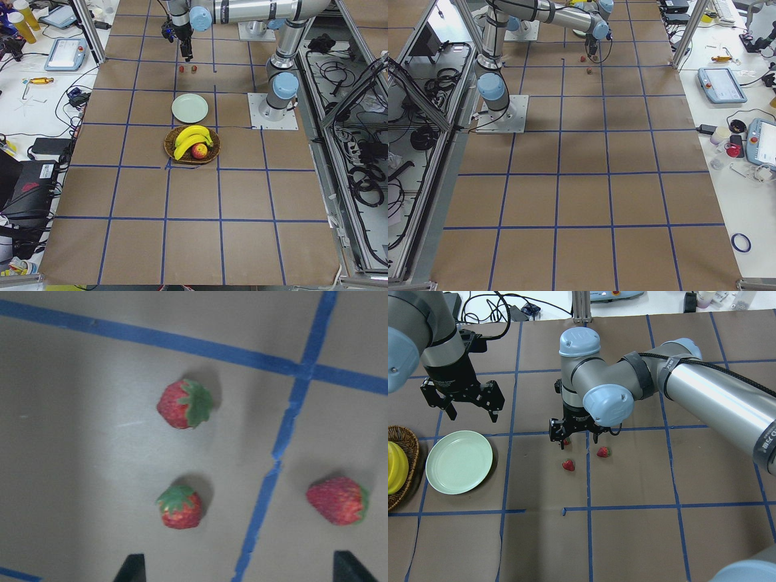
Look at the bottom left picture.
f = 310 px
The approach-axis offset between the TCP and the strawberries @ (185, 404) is 2.7 centimeters.
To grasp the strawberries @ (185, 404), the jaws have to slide left.
